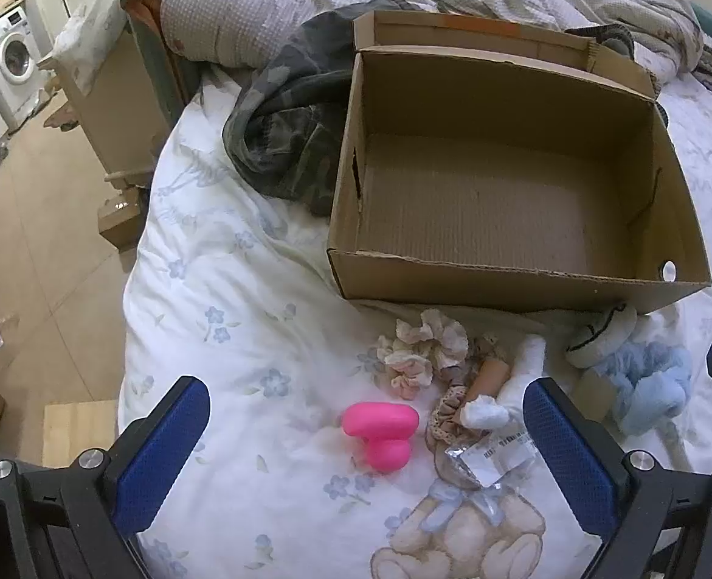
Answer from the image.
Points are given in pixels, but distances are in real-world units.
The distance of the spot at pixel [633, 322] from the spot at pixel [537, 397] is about 20.3 cm.
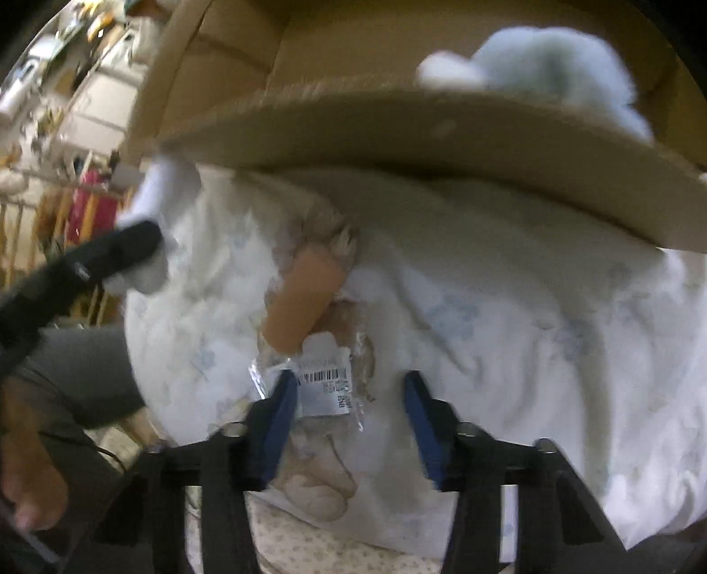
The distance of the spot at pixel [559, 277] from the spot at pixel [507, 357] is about 4.3 cm.
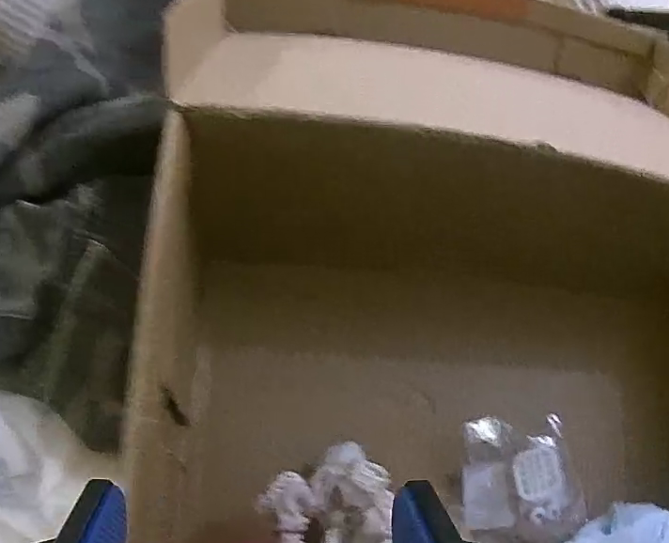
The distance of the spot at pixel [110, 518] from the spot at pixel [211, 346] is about 15.3 cm.
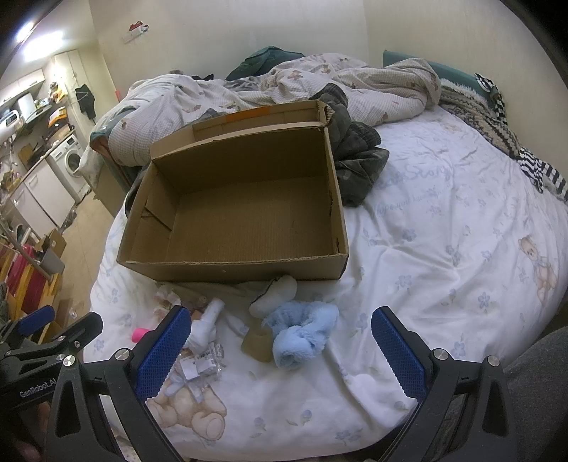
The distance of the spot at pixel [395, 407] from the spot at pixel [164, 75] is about 162.6 cm.
